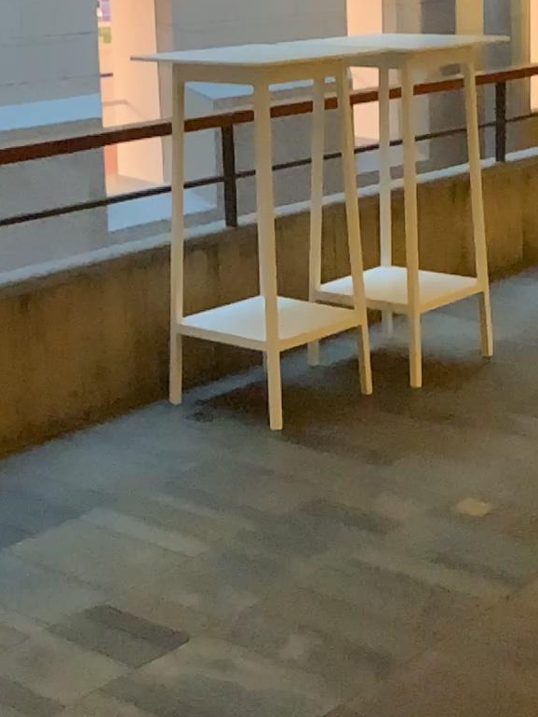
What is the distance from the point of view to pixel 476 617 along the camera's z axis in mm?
3447

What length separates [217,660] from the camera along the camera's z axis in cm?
331

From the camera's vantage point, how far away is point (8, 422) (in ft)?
15.5

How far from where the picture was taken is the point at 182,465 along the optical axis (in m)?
4.53

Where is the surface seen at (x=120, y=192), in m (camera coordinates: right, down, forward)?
(-0.48, -0.54, 4.78)

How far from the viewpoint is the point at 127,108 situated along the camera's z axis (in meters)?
4.69

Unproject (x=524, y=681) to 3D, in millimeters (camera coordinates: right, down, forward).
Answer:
(531, 663, 3150)

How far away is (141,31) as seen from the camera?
15.3ft

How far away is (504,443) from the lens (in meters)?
4.55

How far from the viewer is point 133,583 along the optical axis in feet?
12.2

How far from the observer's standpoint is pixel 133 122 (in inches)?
185
